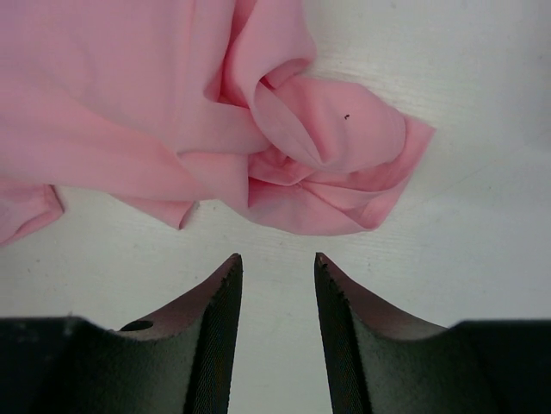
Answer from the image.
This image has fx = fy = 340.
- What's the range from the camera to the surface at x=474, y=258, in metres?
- About 0.281 m from the camera.
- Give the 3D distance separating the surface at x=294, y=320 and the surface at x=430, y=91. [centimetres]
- Best guess: 22.1 cm.
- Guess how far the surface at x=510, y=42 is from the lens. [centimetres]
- Depth: 23.9 cm.
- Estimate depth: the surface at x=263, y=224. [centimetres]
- Close to 23.7 cm.
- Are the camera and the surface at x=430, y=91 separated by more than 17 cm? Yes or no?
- Yes.
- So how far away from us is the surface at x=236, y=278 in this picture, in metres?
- The surface at x=236, y=278 sits about 0.122 m away.
